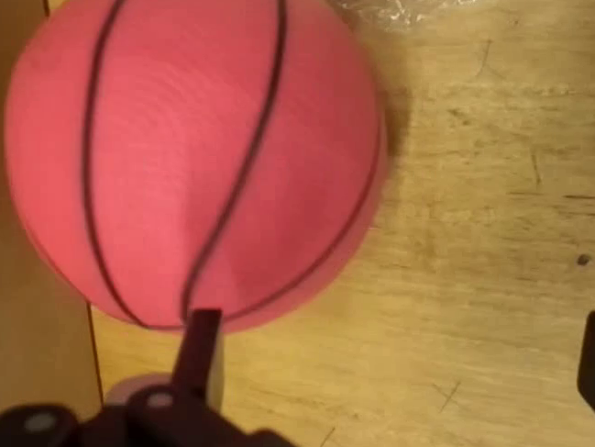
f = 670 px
Question: How far from the camera would you say the point at 421,19 is? Report lengths in inches. Round it.
Answer: 9 inches

Question: Which one is more in the foreground, the point at 273,178 or the point at 538,303?
Answer: The point at 273,178

Question: Camera-wise, the point at 343,207 or the point at 35,326, which is closer?
Answer: The point at 343,207

Question: How far apart, point to point, are the point at 264,51 and the point at 343,207? Report lengths in inches. Round it.
Answer: 2 inches

Question: Relative to the camera, is the point at 83,417 nearer than the point at 264,51? Write 1 for yes and 0 for no.
Answer: 0

Question: I want to know how far the point at 83,417 is from the point at 538,303. Report lengths in inches. Round it.
Answer: 10 inches

Question: Using depth, how far is the point at 35,326 from the point at 421,19? Report lengths in inches. Round it.
Answer: 8 inches

